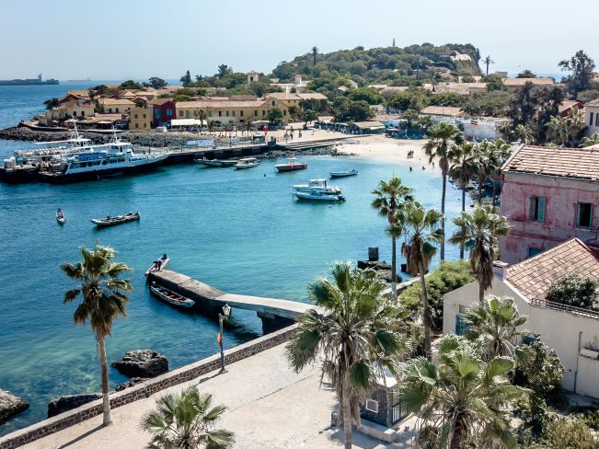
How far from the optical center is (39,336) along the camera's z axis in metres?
41.3

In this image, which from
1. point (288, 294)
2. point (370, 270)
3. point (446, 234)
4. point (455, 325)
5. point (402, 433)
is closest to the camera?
point (370, 270)

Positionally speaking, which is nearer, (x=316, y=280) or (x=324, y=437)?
(x=316, y=280)

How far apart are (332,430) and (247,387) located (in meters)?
5.44

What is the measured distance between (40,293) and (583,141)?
176 ft

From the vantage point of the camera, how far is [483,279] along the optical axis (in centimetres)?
2437

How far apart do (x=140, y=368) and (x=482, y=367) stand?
2450 cm

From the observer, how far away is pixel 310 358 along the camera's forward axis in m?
15.1

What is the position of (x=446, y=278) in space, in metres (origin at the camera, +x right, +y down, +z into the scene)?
(7.60, 2.78, 33.44)

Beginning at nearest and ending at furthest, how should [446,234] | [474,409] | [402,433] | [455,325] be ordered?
1. [474,409]
2. [402,433]
3. [455,325]
4. [446,234]

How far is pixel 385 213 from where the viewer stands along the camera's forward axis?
3808cm

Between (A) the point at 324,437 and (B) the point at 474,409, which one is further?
(A) the point at 324,437

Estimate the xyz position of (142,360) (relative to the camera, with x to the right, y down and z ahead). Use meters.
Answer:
(-8.58, 7.40, 35.18)

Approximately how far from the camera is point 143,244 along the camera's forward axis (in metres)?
64.4

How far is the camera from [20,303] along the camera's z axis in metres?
47.6

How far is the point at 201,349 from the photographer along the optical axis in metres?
38.8

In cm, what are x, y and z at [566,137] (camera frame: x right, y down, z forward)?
(3107, -1012, 7552)

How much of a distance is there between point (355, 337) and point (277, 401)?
1095 cm

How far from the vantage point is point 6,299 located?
48.4m

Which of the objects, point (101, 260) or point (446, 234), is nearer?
point (101, 260)

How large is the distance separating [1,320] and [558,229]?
36.0m

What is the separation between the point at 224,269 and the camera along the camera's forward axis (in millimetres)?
55104

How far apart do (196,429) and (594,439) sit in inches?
439
